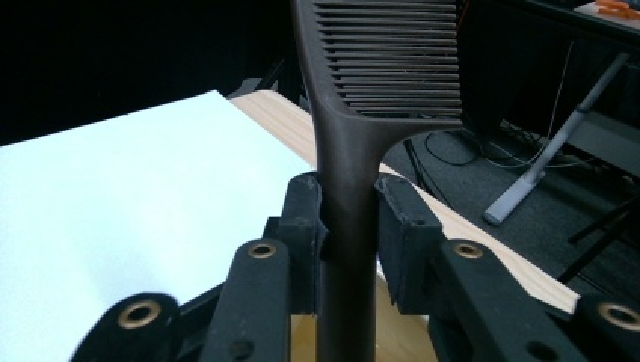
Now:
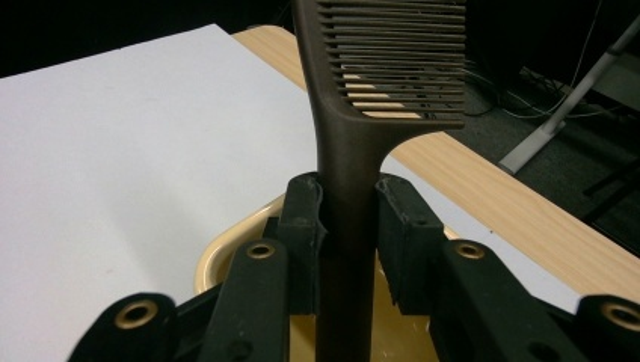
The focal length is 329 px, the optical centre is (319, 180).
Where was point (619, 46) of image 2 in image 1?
[586, 104]
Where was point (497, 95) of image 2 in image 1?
[480, 146]
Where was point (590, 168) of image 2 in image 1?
[573, 216]
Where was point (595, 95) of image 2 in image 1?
[570, 148]
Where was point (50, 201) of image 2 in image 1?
[54, 266]
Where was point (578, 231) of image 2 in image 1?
[557, 291]
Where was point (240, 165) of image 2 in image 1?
[238, 228]
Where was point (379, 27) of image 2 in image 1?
moved
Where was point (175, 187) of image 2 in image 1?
[175, 251]
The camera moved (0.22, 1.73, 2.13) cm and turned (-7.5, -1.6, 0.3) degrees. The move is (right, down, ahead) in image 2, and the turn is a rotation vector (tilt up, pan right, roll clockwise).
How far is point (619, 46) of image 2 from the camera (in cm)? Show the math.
Match in image 1: (586, 104)
Lens distortion: small
Corrected for the turn = (586, 104) rotated by (7.5, 1.6, -0.3) degrees = (613, 53)
Parallax in y = 53 − 46 = 7 px, too small to triangulate
Estimated depth ≈ 104.7 cm
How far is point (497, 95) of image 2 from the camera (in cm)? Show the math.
Match in image 1: (480, 146)
Lens distortion: small
Corrected for the turn = (480, 146) rotated by (7.5, 1.6, -0.3) degrees = (495, 100)
Parallax in y = 100 − 95 = 5 px, too small to triangulate
Estimated depth ≈ 148.6 cm
